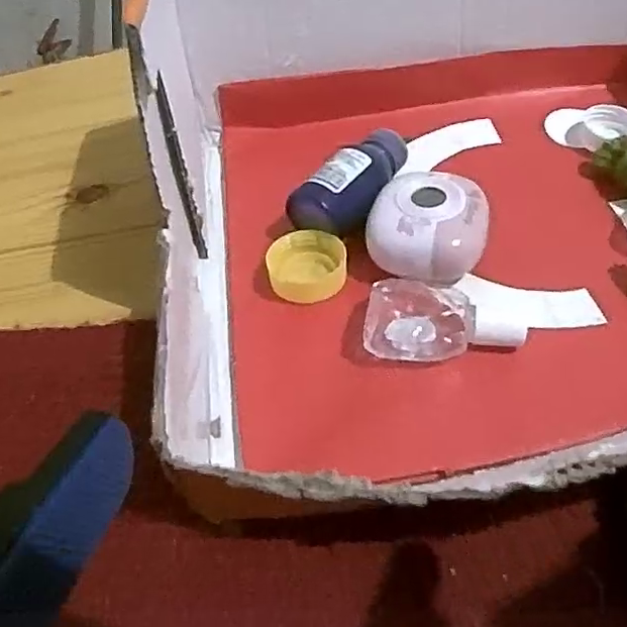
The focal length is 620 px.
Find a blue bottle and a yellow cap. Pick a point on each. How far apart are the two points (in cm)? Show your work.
Blue bottle: at (335, 200), depth ≈ 23.6 cm
Yellow cap: at (308, 259), depth ≈ 23.4 cm
Offset across the image ≈ 2.5 cm
Depth offset = 23.6 − 23.4 = 0.2 cm
Straight-line distance = √(offset across the image² + depth offset²) = √(2.5² + 0.2²) = 2.5 cm
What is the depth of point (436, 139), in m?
0.30
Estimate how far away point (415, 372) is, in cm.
20.5
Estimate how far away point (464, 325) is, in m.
0.20
